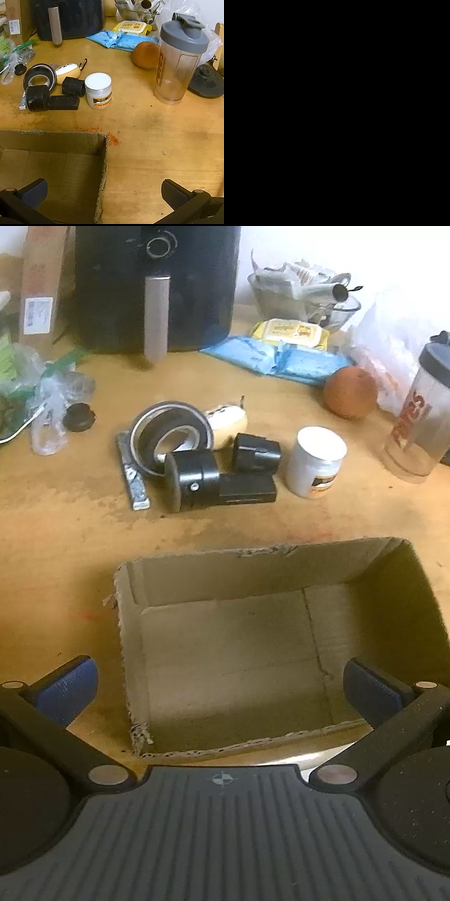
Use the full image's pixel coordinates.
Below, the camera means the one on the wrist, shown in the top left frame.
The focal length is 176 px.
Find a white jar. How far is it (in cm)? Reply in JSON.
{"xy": [98, 90], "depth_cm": 33.1}
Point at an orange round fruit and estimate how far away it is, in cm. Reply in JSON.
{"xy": [146, 55], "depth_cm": 40.5}
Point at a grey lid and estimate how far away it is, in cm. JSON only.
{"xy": [182, 37], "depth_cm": 23.1}
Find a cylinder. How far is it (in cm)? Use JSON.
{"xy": [37, 98], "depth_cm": 33.8}
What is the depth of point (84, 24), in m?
0.503
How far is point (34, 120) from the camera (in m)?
0.373
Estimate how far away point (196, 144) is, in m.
0.326
